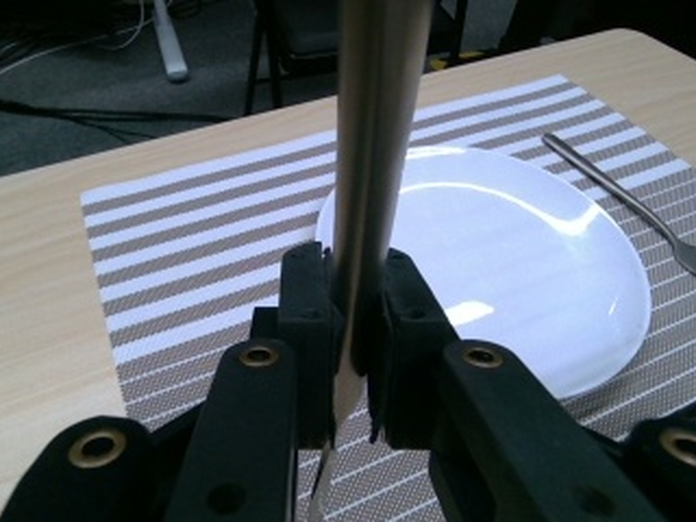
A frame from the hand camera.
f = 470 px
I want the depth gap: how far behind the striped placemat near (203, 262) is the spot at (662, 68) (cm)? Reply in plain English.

My estimate is 19.8 cm.

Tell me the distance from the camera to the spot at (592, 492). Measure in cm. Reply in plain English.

It's 5.2 cm away.

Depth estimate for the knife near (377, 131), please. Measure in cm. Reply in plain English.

Roughly 6.1 cm from the viewpoint.

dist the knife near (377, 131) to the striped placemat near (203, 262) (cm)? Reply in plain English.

Estimated: 25.8 cm.

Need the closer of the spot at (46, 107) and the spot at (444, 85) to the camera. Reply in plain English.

The spot at (444, 85) sits closer.

